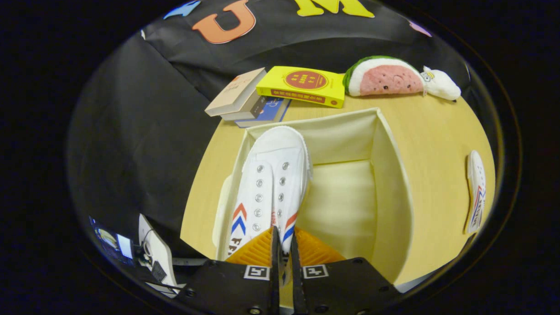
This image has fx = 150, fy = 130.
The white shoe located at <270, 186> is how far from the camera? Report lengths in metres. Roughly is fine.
Roughly 0.14 m.
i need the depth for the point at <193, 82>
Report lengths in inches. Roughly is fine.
Roughly 26 in.
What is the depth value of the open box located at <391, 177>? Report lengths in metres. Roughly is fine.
Roughly 0.14 m.
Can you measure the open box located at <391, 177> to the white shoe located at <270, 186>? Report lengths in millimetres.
Roughly 142 mm.
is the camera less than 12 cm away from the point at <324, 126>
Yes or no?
No.
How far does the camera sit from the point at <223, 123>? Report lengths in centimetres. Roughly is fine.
Roughly 58 cm.
